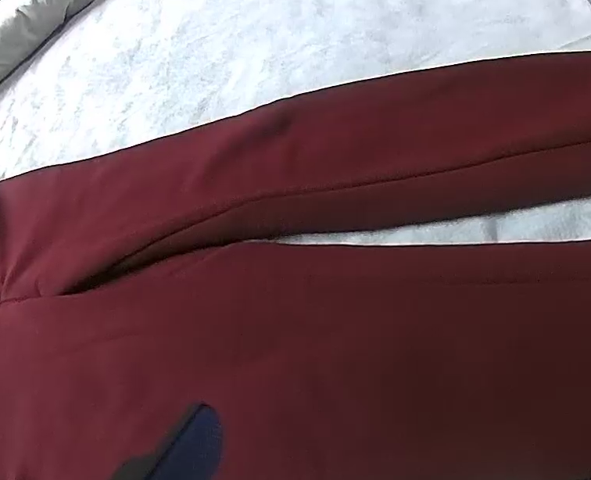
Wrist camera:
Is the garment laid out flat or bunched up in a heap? The garment is laid out mostly flat.
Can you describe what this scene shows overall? A dark red garment is spread across a pale, cloth-like surface, with a long narrow section lying alongside a wider one. Part of something grey shows in the top left corner, and a dark tip, probably the gripper's, pokes in at the bottom.
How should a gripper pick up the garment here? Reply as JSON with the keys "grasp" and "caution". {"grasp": "pinch a loose edge of the fabric and lift slowly", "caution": "avoid catching the covering underneath or pulling hard on the seams"}
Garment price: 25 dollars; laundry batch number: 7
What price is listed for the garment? 25 dollars
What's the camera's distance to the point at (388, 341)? About 26.9 centimetres from the camera.
